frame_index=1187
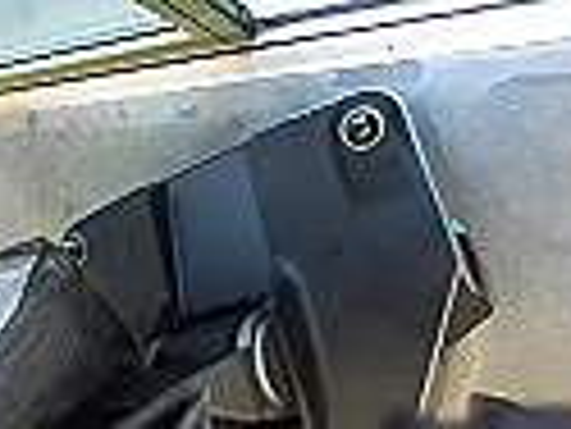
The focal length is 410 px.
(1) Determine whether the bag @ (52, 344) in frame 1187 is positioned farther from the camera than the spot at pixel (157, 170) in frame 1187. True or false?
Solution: false
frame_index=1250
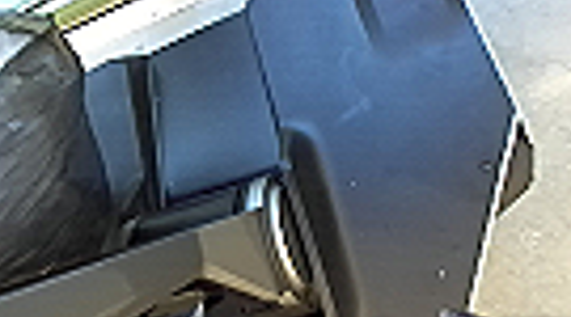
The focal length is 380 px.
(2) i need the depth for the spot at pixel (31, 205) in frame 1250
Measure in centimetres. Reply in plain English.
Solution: The camera is 25.5 cm from the spot at pixel (31, 205) in frame 1250.
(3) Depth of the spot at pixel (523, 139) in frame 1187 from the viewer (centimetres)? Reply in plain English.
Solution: The camera is 66.6 cm from the spot at pixel (523, 139) in frame 1187.
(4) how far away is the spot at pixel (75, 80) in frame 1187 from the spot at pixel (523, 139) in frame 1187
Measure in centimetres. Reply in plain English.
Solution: The distance is about 107.9 cm.
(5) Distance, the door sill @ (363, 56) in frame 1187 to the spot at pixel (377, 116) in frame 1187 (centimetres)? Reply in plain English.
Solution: The distance is about 32.0 cm.
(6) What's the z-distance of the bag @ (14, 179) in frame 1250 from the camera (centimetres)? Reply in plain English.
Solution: I'd estimate 24.2 cm.
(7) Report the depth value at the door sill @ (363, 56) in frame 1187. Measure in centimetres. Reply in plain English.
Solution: Looks like 77.1 cm.
